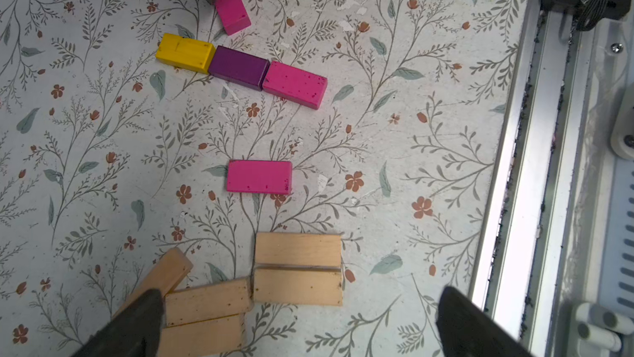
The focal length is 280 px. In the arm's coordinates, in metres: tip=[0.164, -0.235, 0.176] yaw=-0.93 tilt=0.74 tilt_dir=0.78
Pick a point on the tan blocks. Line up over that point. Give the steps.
Tan blocks: at (297, 274)
Spot straight below the gripper: (320, 254)
Error right in the picture ≈ -0.021 m
Error up in the picture ≈ -0.014 m
Picture right, in the arm's axes = (cos(yaw), sin(yaw)) = (cos(-0.93), sin(-0.93)) = (0.598, -0.802)
Picture up, in the arm's axes = (-sin(yaw), cos(yaw)) = (0.802, 0.598)
Move = error right · picture right + error up · picture up = -0.021 · (0.598, -0.802) + (-0.014) · (0.802, 0.598) = (-0.024, 0.008) m
New position = tip + move = (0.164, -0.235) + (-0.024, 0.008) = (0.140, -0.227) m
Length of the move = √((-0.024)² + 0.008²) = 0.025 m
Already lined up (within 0.02 m)? 0.025 ≥ 0.02, so no
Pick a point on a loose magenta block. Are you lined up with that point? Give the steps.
Loose magenta block: at (259, 177)
Spot straight below the gripper: (320, 254)
Error right in the picture ≈ -0.055 m
Error up in the picture ≈ 0.063 m
Picture right, in the arm's axes = (cos(yaw), sin(yaw)) = (cos(-0.93), sin(-0.93)) = (0.598, -0.802)
Picture up, in the arm's axes = (-sin(yaw), cos(yaw)) = (0.802, 0.598)
Move = error right · picture right + error up · picture up = -0.055 · (0.598, -0.802) + 0.063 · (0.802, 0.598) = (0.018, 0.082) m
New position = tip + move = (0.164, -0.235) + (0.018, 0.082) = (0.182, -0.153) m
Length of the move = √(0.018² + 0.082²) = 0.084 m
Lined up (within 0.02 m)? 0.084 ≥ 0.02, so no
